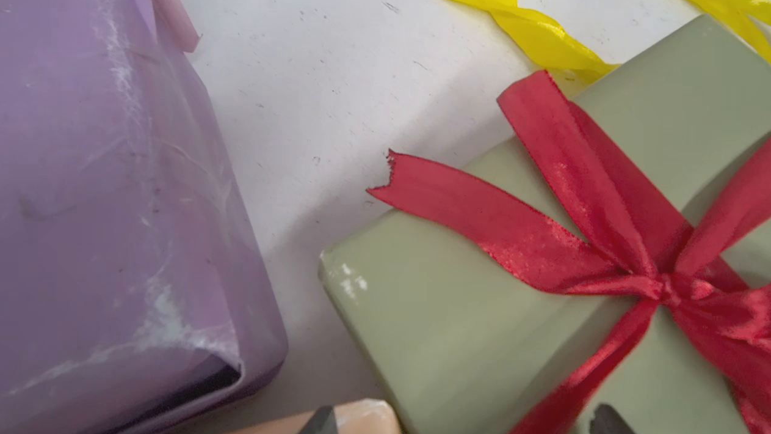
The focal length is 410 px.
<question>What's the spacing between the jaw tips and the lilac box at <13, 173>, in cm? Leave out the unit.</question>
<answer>12</answer>
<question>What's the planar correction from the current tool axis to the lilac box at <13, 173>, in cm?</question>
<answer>11 to the left and 4 up</answer>
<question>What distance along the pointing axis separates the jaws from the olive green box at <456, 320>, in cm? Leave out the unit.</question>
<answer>2</answer>
